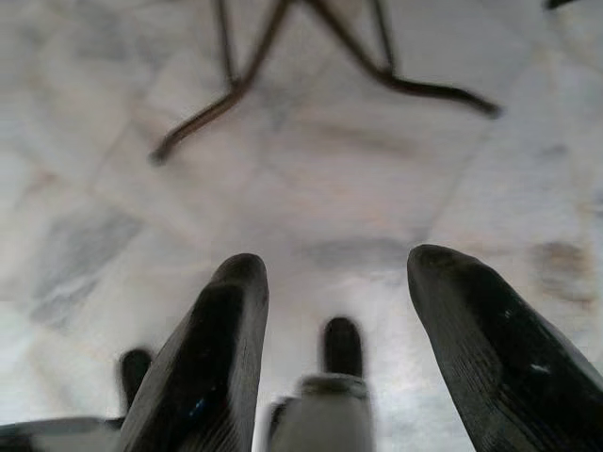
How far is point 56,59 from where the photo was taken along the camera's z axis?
0.840 m

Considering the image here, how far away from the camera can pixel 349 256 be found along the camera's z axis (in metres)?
0.661

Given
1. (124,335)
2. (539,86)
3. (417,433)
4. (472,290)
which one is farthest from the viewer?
(539,86)

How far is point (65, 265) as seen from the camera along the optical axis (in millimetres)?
721

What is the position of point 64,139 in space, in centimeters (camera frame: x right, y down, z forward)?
(-51.0, -18.1, 81.2)

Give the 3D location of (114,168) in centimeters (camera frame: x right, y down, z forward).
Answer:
(-38.9, -11.6, 78.6)

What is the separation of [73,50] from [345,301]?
0.801m

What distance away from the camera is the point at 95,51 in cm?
83.6

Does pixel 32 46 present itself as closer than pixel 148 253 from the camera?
No

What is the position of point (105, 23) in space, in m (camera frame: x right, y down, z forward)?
(-0.440, -0.449, 0.845)

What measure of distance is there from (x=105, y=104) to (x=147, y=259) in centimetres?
36.9

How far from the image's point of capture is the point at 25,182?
31.52 inches

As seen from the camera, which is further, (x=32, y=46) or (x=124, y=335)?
(x=32, y=46)

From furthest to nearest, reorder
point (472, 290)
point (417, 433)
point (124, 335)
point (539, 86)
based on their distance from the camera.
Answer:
point (539, 86) > point (124, 335) > point (417, 433) > point (472, 290)

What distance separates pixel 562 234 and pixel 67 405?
0.894 m

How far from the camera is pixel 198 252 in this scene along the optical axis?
69.6 cm

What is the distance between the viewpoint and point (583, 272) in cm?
62.5

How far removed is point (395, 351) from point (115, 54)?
83.5 centimetres

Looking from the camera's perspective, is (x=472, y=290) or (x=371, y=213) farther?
(x=371, y=213)

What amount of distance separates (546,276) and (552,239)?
0.063 metres

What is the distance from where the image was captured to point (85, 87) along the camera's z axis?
826 millimetres

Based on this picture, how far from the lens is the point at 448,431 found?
1.935 feet

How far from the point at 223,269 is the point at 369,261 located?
1.911 ft
